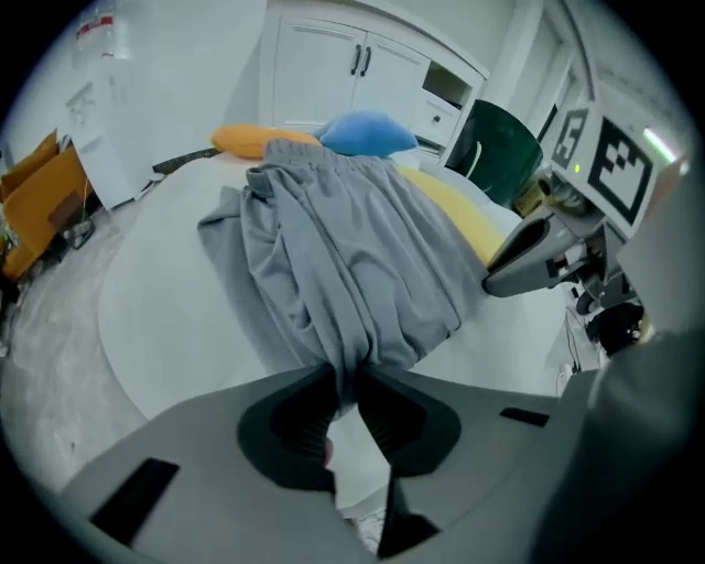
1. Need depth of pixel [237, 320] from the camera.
Around 12 centimeters.
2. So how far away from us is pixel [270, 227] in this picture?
Around 13 centimeters.
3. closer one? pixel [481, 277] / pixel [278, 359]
Pixel [278, 359].
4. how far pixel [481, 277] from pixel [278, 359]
Around 21 centimeters.
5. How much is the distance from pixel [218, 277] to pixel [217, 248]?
Around 3 centimeters.
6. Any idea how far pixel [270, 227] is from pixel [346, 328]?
Around 10 centimeters.
